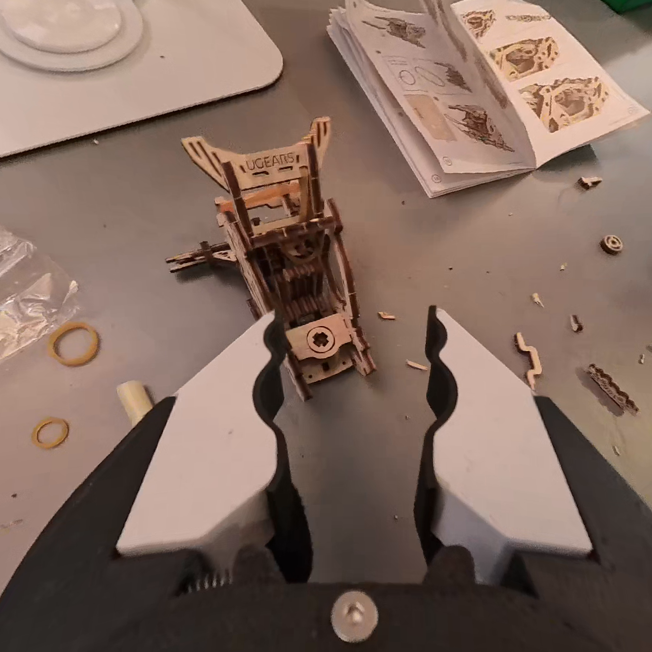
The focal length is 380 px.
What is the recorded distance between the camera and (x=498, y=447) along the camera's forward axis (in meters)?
0.073

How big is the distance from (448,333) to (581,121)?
0.254m

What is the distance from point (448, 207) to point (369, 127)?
78 mm

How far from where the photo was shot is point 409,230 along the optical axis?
0.231 m

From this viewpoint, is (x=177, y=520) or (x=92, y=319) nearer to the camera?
(x=177, y=520)

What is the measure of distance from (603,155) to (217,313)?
298 mm

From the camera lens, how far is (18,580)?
2.28 inches

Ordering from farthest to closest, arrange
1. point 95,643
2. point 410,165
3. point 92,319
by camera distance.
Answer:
point 410,165, point 92,319, point 95,643

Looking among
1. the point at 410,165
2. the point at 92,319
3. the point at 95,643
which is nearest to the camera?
the point at 95,643

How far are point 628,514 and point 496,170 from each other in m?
0.239

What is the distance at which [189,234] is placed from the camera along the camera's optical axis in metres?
0.216

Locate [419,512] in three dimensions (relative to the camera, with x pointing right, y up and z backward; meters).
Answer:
(0.042, -0.082, -0.157)

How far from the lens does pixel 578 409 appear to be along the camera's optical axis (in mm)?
192

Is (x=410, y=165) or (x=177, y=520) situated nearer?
(x=177, y=520)

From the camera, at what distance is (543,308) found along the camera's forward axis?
0.711 feet

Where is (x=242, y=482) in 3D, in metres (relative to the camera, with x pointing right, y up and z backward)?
(-0.015, -0.029, -0.071)

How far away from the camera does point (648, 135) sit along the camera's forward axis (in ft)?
0.955

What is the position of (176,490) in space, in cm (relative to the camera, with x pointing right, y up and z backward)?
(-2.7, -3.0, -7.0)

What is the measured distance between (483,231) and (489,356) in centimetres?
16.1

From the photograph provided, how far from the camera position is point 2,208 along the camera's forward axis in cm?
21.2

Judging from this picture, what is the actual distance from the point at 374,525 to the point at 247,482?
0.115 m

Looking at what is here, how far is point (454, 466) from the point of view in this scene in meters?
0.070
